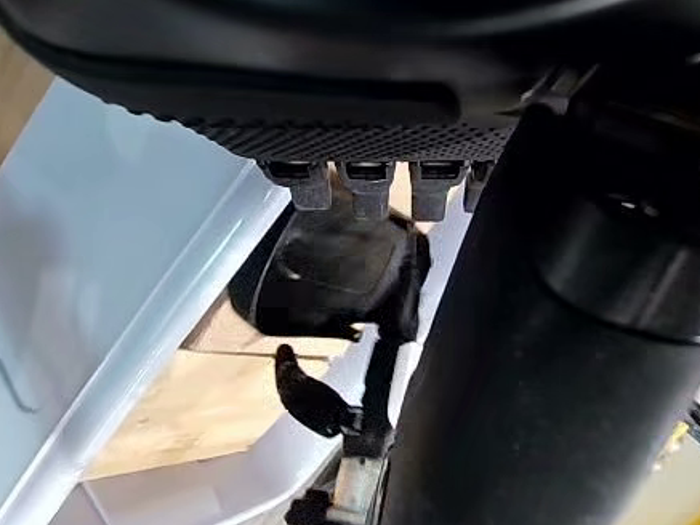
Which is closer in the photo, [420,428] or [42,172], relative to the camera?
[420,428]

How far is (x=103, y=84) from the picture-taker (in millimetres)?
67

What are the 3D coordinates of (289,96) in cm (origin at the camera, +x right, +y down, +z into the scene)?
(-0.8, -2.1, 6.4)

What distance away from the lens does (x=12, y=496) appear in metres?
0.343

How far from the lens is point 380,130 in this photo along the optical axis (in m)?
0.076

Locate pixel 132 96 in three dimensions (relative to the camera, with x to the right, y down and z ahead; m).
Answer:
(-0.029, -0.022, 0.069)

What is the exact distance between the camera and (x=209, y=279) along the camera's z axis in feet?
0.985

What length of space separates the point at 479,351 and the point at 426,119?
0.033 m

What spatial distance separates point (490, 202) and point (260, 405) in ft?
1.992

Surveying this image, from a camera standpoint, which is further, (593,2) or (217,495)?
(217,495)

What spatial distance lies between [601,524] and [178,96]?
81 millimetres

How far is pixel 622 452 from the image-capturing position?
2.29 inches

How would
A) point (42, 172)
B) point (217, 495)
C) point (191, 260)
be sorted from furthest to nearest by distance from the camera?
point (217, 495) > point (42, 172) > point (191, 260)

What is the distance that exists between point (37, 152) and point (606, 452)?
0.508 meters

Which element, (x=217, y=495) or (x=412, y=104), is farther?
(x=217, y=495)

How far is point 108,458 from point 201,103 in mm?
520

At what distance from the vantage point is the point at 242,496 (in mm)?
622

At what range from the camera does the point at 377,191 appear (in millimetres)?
147

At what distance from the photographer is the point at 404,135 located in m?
0.076

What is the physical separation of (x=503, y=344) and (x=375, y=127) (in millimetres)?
38

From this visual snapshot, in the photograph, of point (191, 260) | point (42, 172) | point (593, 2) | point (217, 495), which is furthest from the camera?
point (217, 495)

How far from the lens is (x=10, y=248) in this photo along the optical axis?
0.445 metres

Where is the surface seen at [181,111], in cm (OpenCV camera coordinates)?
(-2.3, -2.1, 7.1)
